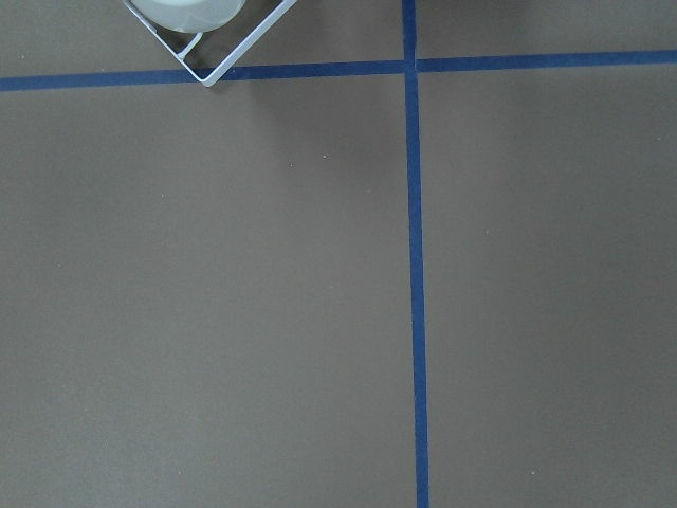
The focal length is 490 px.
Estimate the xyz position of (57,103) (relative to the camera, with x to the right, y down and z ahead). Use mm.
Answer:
(-205, -112, 358)

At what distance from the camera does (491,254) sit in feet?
1.211

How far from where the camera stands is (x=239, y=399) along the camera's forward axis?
1.240ft

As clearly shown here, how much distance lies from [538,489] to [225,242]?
0.310 m

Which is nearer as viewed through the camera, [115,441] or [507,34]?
[507,34]

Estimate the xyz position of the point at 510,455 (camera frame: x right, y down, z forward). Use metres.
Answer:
(0.133, 0.155, 0.383)

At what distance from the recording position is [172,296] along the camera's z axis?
371 mm

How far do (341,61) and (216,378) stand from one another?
253mm

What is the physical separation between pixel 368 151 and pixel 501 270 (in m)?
0.134

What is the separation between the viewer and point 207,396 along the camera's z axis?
0.378 m

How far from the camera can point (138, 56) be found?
0.355 m

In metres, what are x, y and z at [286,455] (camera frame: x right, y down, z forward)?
(-0.041, 0.154, 0.382)

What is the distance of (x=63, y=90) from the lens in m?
0.357

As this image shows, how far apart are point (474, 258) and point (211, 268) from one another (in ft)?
0.648

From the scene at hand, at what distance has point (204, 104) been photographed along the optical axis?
0.358 meters

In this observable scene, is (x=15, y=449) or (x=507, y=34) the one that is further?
(x=15, y=449)

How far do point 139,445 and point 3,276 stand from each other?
0.536 feet

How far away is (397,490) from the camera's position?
38.5 centimetres

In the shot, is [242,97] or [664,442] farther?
[664,442]

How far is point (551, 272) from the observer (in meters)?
0.370

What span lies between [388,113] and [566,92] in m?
0.131
